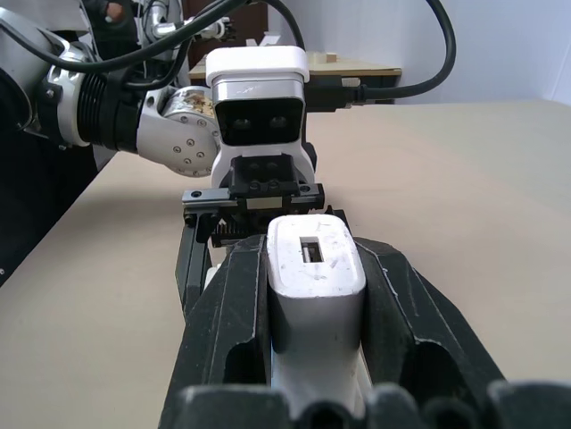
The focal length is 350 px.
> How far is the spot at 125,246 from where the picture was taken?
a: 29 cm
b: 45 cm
a
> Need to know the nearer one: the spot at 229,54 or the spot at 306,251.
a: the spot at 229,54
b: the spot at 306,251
b
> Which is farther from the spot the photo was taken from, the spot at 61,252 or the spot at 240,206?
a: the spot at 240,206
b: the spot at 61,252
b
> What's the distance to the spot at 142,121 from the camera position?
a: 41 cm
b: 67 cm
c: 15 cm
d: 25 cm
d
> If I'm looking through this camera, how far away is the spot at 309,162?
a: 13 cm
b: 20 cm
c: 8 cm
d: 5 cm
b
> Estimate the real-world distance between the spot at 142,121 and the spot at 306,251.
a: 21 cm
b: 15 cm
a
